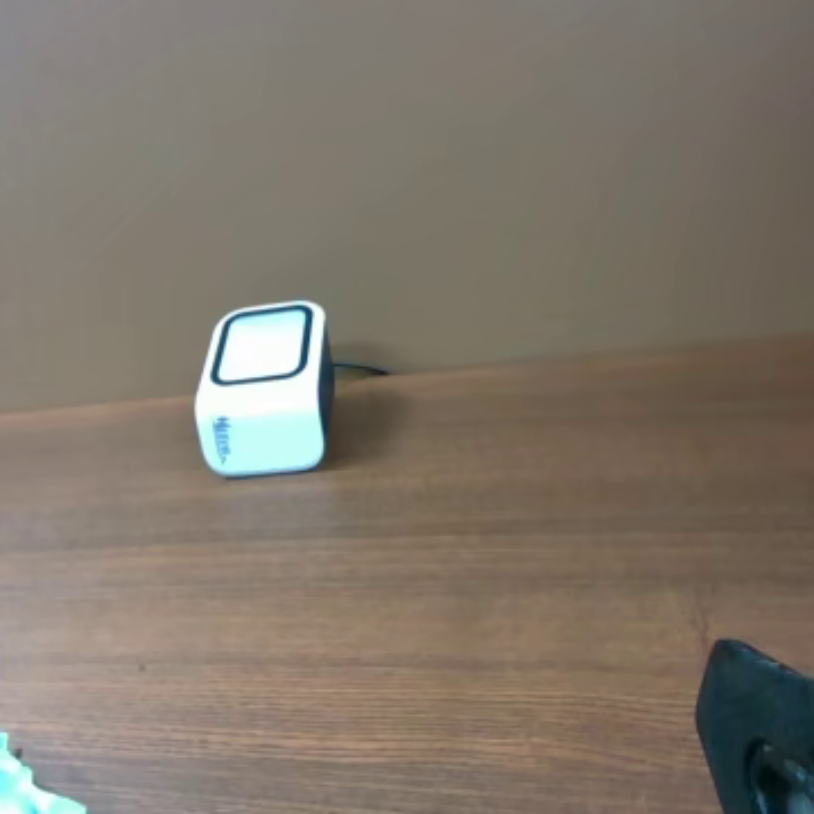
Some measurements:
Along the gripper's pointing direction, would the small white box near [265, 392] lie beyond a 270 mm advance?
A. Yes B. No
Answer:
A
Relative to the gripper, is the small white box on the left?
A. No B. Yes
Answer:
B
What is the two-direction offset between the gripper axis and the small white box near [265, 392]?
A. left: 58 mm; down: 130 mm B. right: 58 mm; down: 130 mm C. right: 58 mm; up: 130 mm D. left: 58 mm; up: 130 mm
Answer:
A
